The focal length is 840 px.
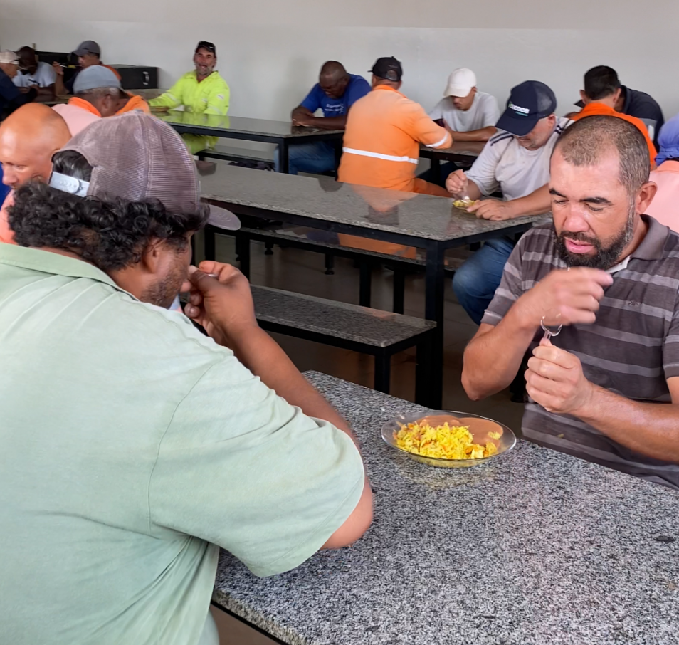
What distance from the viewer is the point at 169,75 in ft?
31.6

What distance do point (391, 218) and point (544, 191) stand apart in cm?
74

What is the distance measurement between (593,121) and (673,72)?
4.81m

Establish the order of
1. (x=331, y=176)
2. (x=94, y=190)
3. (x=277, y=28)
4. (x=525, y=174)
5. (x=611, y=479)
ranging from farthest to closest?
(x=277, y=28) > (x=331, y=176) > (x=525, y=174) > (x=611, y=479) > (x=94, y=190)

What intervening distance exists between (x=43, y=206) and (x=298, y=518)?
19.8 inches

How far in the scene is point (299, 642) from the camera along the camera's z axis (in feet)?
3.21

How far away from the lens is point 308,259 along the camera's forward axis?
20.6 feet

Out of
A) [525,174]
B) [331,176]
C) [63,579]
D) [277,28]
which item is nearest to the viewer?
[63,579]

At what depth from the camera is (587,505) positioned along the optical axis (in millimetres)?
1266

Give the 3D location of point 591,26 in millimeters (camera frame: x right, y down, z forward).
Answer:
(1918, -2248, 6356)

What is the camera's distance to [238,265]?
5.66 metres

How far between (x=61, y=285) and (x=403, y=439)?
70 cm

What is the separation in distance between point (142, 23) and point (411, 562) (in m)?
9.76

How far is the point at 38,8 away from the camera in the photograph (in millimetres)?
11217

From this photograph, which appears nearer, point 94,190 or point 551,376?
point 94,190

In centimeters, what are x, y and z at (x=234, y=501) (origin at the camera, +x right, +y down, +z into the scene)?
(-11, 20, 92)

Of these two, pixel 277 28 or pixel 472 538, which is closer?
pixel 472 538

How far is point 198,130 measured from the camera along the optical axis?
6.14m

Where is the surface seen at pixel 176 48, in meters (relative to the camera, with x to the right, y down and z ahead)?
(-1.84, -3.10, 9.46)

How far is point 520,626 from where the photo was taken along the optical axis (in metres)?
0.98

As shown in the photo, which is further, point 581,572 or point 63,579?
point 581,572

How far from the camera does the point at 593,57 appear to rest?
6.40m

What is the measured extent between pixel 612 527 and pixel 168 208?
2.53ft
